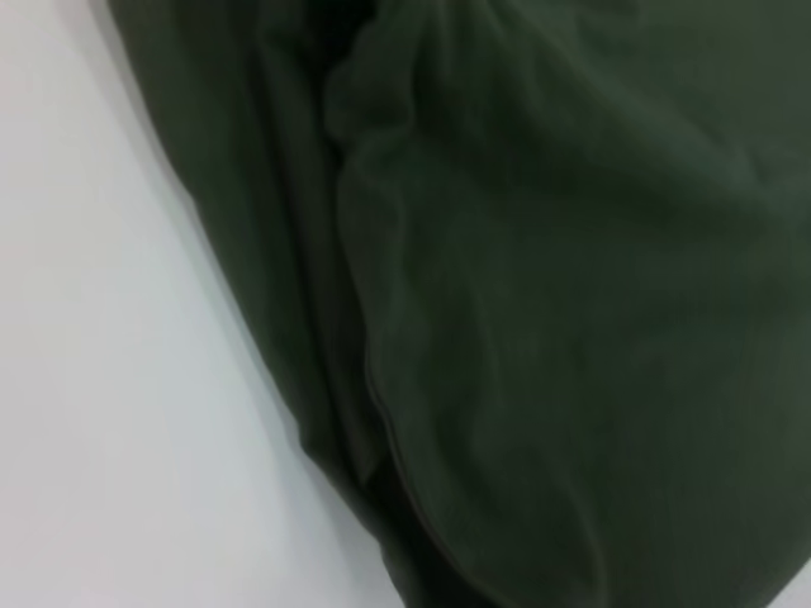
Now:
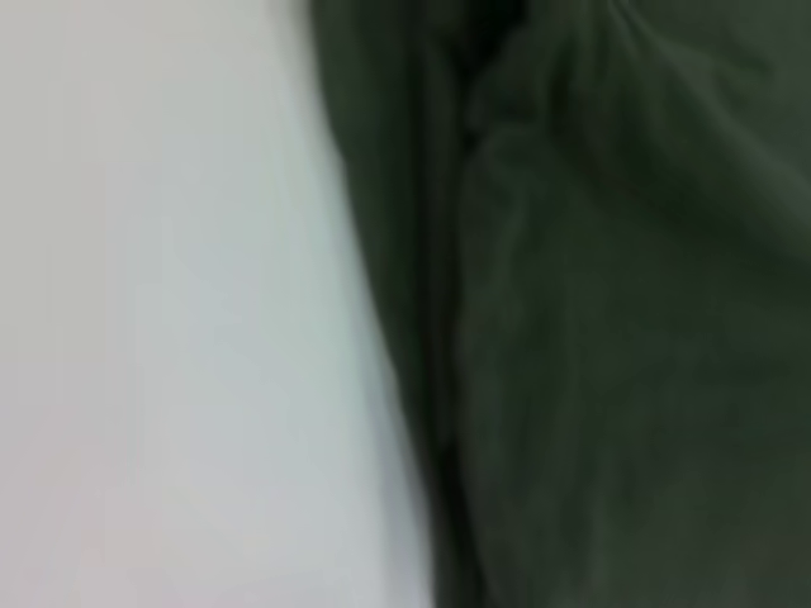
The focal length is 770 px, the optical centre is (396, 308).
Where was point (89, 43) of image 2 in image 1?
out of view
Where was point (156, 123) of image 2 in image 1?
out of view
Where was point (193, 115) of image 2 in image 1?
out of view
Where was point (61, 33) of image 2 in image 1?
out of view
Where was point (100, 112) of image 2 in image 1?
out of view
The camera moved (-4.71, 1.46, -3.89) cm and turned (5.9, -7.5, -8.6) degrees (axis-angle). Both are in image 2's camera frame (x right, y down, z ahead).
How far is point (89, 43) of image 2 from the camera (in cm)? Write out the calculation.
Same point in image 1: out of view, so can't triangulate
Depth ~ 19.7 cm
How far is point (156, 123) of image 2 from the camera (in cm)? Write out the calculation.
Same point in image 1: out of view, so can't triangulate
Depth ~ 20.2 cm
